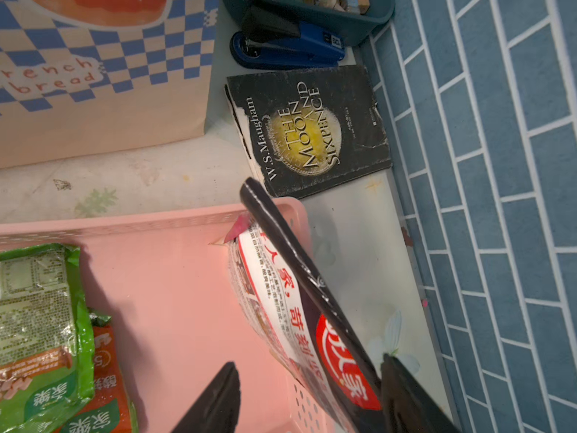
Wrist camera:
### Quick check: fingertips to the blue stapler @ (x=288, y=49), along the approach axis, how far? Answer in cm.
Still 31.7 centimeters.

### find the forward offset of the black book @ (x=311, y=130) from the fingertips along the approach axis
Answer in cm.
Something like 30.2 centimeters.

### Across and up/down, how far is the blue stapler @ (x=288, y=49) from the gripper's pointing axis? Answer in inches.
The gripper should go 0.9 inches to the left and 5.4 inches up.

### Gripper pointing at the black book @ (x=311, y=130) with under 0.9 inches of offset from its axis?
No.

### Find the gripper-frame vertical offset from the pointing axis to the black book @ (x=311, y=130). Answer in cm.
In gripper coordinates, the vertical correction needed to align with the black book @ (x=311, y=130) is 4.8 centimeters up.

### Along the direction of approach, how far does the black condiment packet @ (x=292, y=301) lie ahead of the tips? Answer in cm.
About 2.6 centimeters, forward only.

